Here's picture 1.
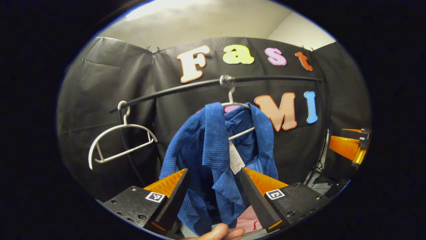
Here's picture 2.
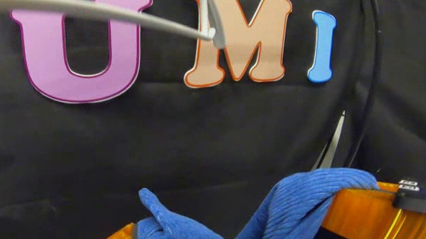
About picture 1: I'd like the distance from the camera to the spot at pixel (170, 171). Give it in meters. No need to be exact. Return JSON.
{"estimate_m": 0.15}
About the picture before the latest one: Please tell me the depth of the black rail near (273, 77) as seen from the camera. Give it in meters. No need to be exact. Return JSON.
{"estimate_m": 0.27}
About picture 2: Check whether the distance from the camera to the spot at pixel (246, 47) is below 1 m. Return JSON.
{"estimate": true}
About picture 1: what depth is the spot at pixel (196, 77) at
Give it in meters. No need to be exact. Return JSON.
{"estimate_m": 0.65}
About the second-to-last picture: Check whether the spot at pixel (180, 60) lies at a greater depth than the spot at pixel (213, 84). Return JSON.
{"estimate": true}
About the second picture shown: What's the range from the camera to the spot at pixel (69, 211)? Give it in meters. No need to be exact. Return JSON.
{"estimate_m": 0.47}
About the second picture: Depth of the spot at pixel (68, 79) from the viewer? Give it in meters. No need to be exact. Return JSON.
{"estimate_m": 0.40}
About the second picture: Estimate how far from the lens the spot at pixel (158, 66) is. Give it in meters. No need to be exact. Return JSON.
{"estimate_m": 0.48}
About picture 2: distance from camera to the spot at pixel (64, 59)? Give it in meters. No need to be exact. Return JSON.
{"estimate_m": 0.38}
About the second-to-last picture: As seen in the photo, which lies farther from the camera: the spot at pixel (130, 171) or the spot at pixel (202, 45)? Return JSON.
{"estimate": "spot at pixel (202, 45)"}
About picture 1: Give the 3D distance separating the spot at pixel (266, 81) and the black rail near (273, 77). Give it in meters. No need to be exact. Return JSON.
{"estimate_m": 0.40}
